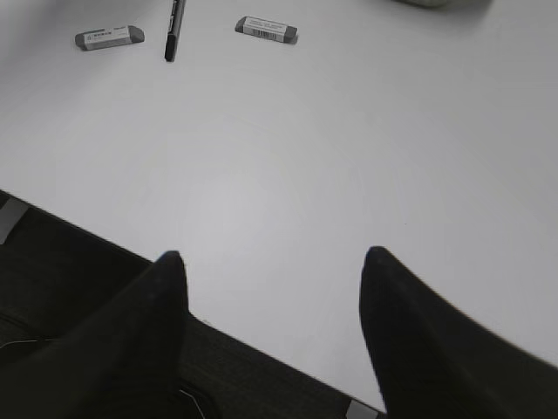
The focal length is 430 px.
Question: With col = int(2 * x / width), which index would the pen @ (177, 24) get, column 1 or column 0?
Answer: column 0

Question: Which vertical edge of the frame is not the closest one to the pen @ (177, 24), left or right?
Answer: right

